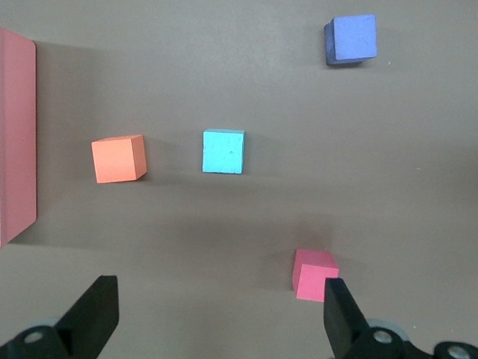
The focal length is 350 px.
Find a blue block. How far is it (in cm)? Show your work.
Position in the image: (349, 35)
Edges: (349, 16), (352, 62)
Span in the image = √((352 - 349)² + (62 - 16)²) = 46 px
Real span ≈ 6.3 cm
Depth = focal length · real span / span in the image = 350 · 6.3 / 46 = 47.9 cm
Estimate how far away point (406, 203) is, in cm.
58.6
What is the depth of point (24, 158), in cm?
53.7
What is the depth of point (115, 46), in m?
0.55
